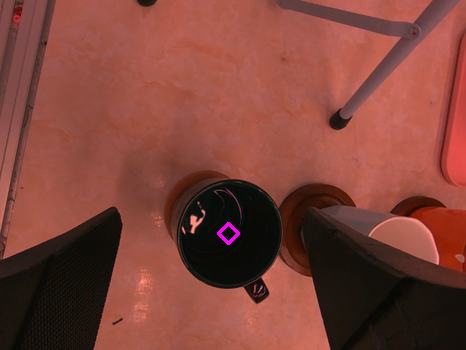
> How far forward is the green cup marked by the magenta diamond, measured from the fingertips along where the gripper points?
Close to 3.4 in.
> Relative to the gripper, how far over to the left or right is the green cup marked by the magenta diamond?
Best guess: 0.7 in right.
